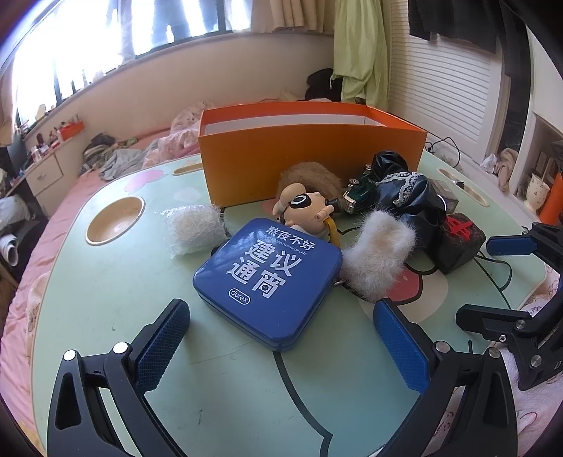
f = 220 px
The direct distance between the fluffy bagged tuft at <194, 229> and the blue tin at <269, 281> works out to 61mm.
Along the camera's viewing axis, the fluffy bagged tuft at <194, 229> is 125mm out.
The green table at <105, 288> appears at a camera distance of 112mm.
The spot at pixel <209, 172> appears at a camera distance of 149mm.
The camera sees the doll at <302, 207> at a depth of 129mm.
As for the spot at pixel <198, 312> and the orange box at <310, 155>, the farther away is the orange box at <310, 155>.
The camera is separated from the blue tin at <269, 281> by 96mm.
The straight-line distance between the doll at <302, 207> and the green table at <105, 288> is 144mm.
